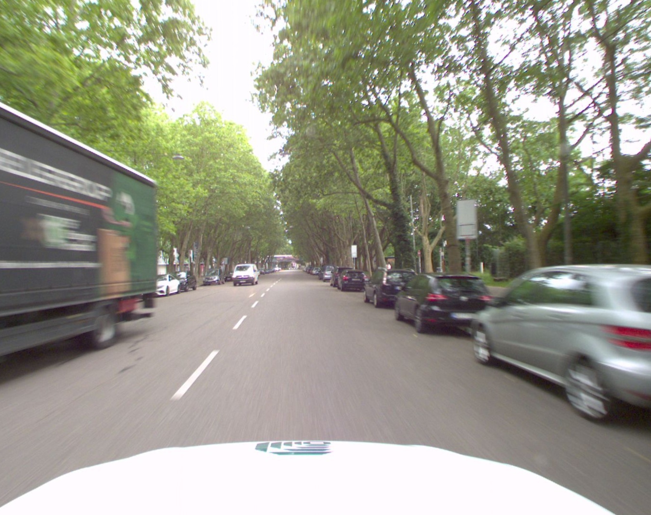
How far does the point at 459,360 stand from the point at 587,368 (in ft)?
9.50

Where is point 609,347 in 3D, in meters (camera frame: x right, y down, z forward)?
(2.71, 0.86, 4.72)

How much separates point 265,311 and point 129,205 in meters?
6.76

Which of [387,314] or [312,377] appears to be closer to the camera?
[312,377]

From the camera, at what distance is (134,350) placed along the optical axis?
27.8 ft

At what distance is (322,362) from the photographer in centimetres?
740

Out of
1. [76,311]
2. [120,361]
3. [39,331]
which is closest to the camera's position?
[39,331]

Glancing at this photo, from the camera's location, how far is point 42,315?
289 inches

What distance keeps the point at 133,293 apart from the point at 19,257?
409cm

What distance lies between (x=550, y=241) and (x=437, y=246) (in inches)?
805

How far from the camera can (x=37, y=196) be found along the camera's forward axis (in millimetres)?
6763

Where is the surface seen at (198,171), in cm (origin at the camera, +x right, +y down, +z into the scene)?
(-1300, -855, 4637)

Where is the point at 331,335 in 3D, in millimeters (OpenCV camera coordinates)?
(106, 1692, 10249)

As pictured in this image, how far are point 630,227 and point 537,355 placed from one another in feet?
54.0

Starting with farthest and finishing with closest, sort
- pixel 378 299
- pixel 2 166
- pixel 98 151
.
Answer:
pixel 378 299, pixel 98 151, pixel 2 166

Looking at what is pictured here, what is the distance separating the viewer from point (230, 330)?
11.0 m

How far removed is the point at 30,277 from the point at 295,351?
447cm

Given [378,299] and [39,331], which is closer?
[39,331]

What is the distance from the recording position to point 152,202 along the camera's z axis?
11582 millimetres

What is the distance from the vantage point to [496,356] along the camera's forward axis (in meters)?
7.32

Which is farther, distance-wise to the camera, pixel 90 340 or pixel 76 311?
pixel 90 340

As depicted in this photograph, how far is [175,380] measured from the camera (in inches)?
245

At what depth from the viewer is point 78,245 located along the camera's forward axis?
7.93 metres
